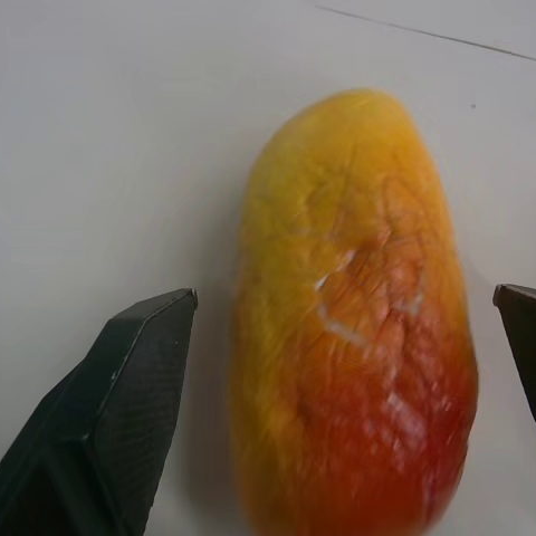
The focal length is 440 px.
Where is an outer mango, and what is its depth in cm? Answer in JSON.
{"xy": [354, 325], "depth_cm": 7.5}
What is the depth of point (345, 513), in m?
0.07
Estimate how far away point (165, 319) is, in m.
0.08
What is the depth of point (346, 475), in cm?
6.7
